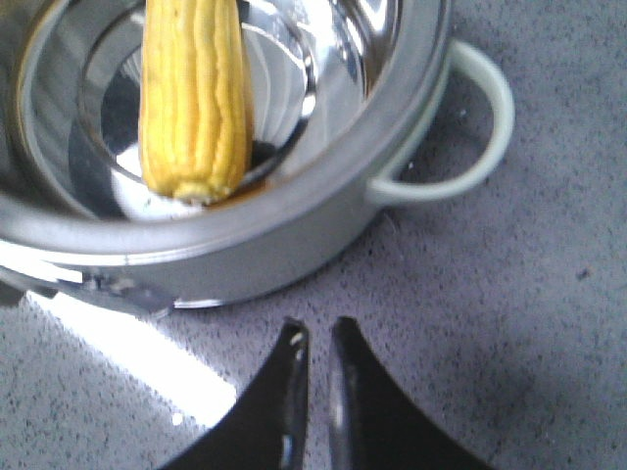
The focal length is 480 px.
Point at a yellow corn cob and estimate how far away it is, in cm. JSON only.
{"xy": [197, 93], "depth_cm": 20.9}
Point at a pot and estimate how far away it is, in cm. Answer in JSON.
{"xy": [331, 152], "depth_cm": 16.6}
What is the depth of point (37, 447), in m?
0.257
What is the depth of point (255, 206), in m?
0.160
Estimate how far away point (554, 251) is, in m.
0.296
